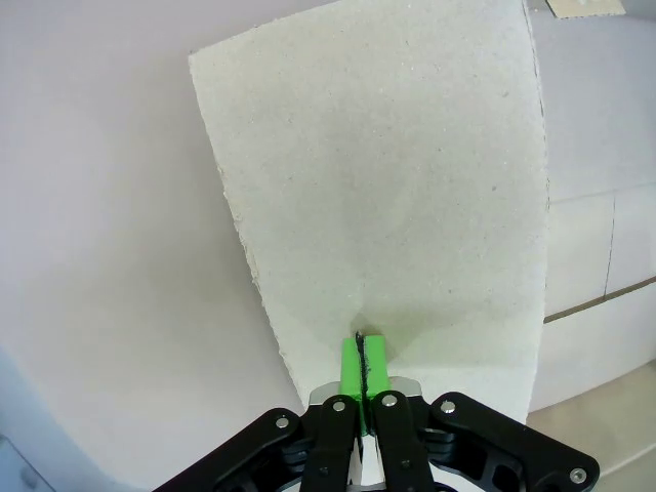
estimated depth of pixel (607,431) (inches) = 10
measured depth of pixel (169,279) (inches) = 10
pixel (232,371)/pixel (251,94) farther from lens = pixel (232,371)
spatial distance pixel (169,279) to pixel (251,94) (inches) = 7
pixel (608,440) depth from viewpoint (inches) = 9
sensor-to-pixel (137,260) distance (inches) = 10
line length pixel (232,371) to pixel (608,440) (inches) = 14
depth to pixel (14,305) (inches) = 11
